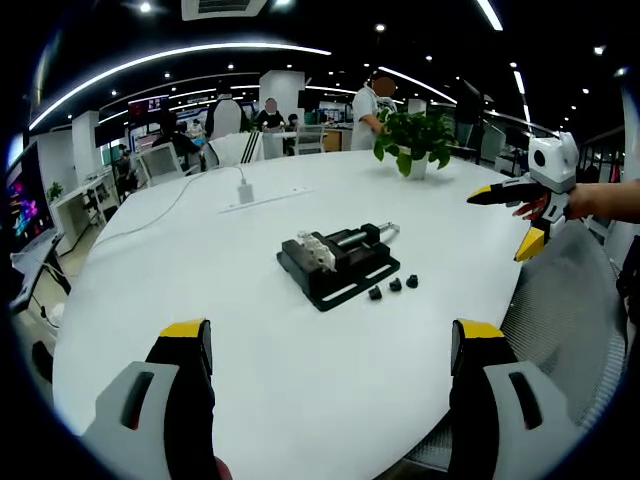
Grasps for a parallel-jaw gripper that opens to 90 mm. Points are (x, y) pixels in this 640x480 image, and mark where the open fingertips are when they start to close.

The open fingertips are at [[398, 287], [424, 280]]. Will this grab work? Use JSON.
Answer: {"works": false, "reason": "blocked"}

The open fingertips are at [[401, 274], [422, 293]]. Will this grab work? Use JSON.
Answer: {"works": true}

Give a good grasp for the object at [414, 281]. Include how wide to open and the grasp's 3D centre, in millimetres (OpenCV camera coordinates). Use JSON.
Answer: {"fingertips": [[405, 275], [418, 291]], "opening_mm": 35, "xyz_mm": [121, 71, 283]}

